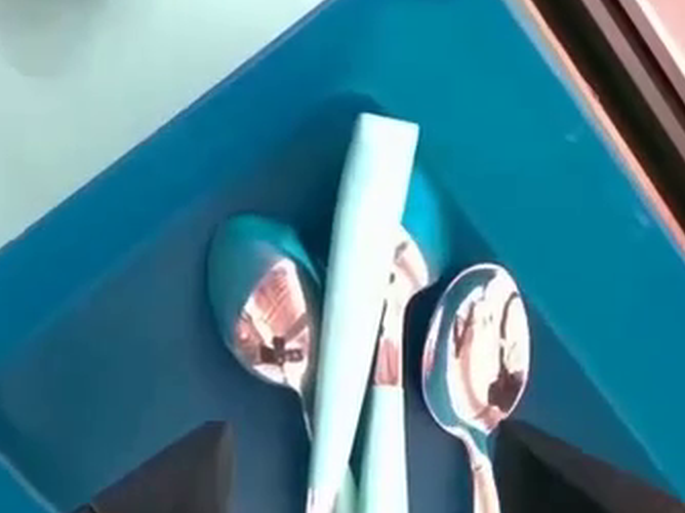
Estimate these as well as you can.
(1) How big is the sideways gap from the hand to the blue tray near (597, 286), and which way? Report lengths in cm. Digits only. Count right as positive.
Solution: 8
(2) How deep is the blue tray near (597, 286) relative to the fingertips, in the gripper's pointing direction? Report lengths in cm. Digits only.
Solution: 11
